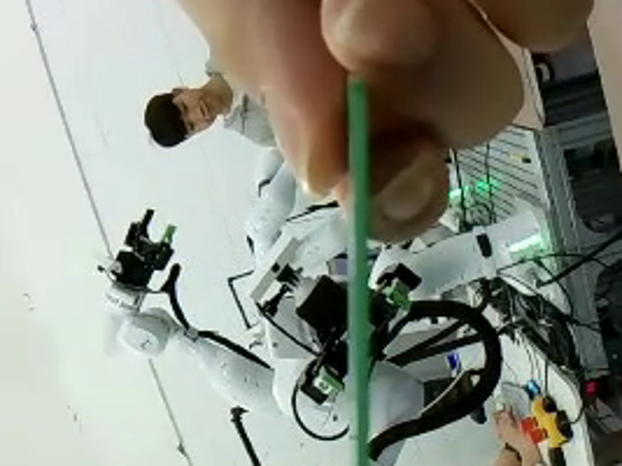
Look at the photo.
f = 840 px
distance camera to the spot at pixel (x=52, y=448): 17 feet
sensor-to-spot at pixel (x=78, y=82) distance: 15 feet
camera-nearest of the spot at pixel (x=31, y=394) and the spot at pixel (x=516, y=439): The spot at pixel (x=516, y=439)
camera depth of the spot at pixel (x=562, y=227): 6 feet
